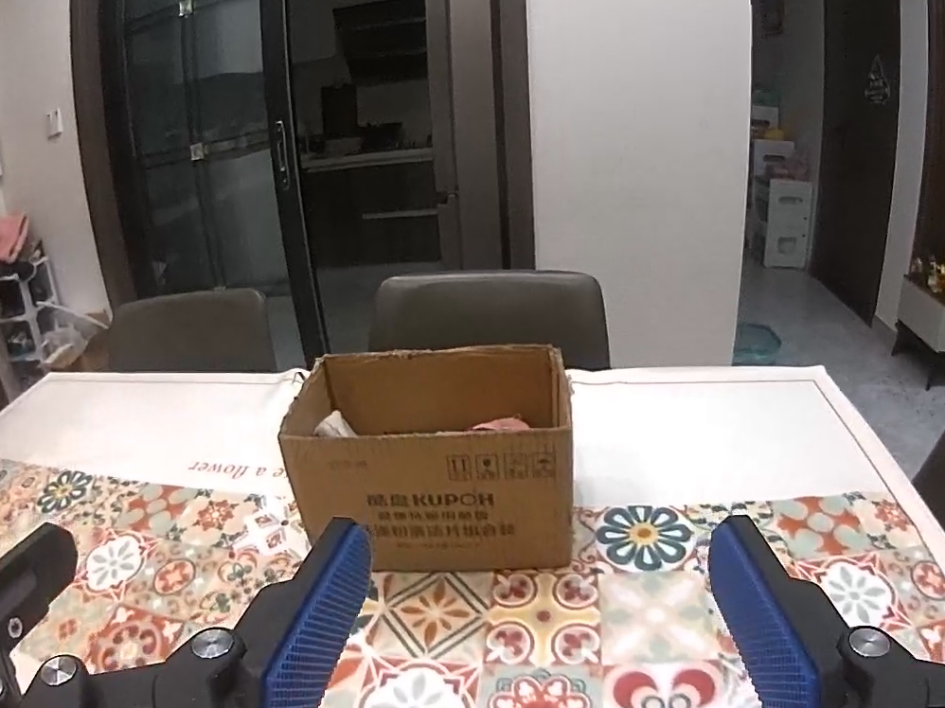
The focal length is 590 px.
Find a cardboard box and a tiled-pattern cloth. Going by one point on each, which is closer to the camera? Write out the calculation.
Cardboard box: at (442, 496), depth ≈ 45.0 cm
Tiled-pattern cloth: at (600, 667), depth ≈ 40.2 cm
Depths: 40.2 < 45.0
Closer: tiled-pattern cloth
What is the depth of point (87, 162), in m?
1.499
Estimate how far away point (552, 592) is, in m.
0.474
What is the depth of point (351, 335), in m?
2.710
